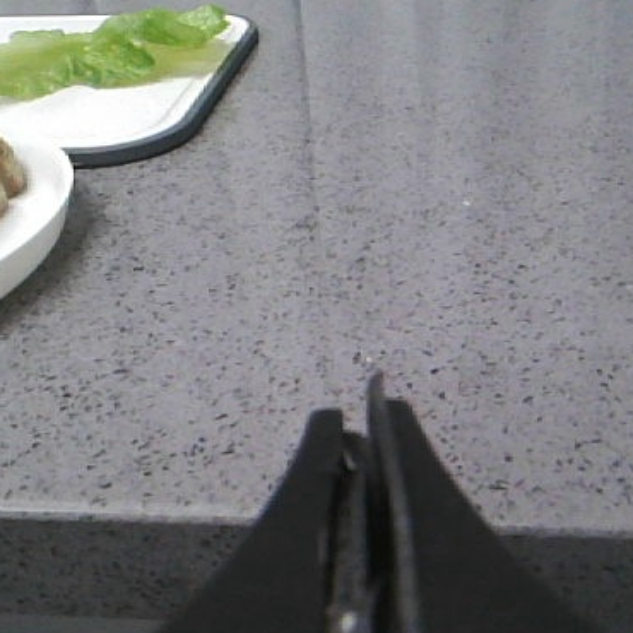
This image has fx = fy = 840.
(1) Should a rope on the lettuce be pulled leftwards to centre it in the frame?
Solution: no
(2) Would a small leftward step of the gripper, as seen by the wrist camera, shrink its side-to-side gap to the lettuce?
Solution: yes
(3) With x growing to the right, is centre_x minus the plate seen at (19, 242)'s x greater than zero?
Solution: yes
